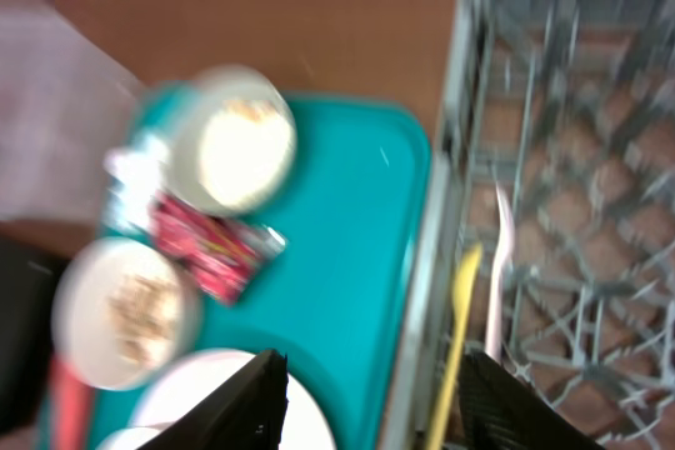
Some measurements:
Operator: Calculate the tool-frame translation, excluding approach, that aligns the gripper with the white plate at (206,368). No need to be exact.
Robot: It's 14cm left and 17cm down in the gripper's frame.
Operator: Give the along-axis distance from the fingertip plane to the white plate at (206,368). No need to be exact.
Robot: It's 18cm.
